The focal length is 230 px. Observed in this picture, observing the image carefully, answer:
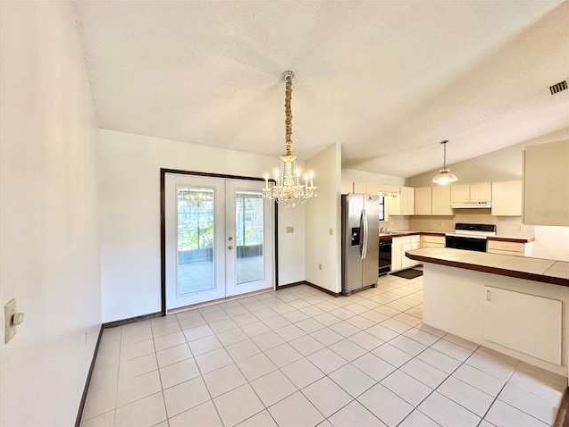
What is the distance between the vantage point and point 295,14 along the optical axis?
5.33 ft

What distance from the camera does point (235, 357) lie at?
92.7 inches

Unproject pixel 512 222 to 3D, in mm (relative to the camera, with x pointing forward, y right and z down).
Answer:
(4980, 4847, 200)

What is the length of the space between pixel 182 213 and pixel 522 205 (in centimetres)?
402

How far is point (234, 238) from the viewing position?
389cm

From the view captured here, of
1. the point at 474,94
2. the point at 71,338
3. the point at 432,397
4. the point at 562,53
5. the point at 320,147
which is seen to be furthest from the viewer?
the point at 320,147

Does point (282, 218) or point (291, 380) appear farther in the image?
point (282, 218)

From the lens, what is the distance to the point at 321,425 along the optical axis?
5.23 ft

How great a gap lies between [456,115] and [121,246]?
4.87m

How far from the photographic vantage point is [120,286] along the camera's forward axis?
3005 millimetres

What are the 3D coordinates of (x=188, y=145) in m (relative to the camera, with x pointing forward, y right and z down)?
(3.48, -1.44, -1.02)

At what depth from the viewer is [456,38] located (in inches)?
76.6

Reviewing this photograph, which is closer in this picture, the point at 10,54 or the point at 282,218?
the point at 10,54

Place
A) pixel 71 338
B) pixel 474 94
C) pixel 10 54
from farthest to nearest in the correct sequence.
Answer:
pixel 474 94, pixel 71 338, pixel 10 54

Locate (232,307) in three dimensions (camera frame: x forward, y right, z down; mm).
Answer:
(3576, -796, 1445)

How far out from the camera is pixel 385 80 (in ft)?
7.83

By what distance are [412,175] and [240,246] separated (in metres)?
5.25

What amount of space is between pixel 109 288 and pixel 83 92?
2259 mm

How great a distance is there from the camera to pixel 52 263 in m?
1.19

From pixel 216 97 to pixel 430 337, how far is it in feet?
11.8

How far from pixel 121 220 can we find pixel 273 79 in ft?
8.32

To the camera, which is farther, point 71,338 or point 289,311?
point 289,311

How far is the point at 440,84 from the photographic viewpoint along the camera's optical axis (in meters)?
2.55
